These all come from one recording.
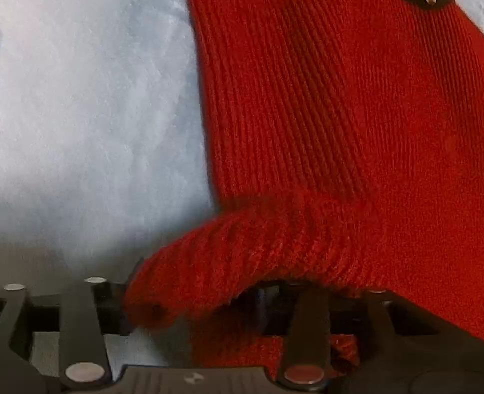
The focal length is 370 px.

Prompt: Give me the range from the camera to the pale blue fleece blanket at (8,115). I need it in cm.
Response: Approximately 16.4 cm.

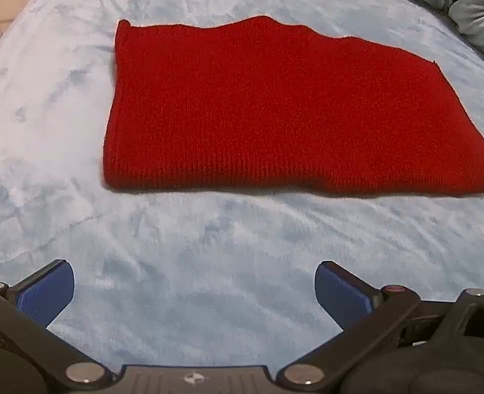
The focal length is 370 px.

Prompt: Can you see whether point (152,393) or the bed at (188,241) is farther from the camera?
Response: The bed at (188,241).

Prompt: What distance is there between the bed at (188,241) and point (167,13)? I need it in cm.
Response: Approximately 43.8 cm.

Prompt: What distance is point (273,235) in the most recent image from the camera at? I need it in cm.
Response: Approximately 35.1 cm.

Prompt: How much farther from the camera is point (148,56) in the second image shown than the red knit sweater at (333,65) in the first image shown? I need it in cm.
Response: 20.9 cm.

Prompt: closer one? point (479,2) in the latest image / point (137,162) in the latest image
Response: Point (137,162) in the latest image.

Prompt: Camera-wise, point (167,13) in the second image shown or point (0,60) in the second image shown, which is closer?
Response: Point (0,60) in the second image shown.

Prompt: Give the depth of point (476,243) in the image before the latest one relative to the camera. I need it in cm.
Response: Approximately 28.2 cm.

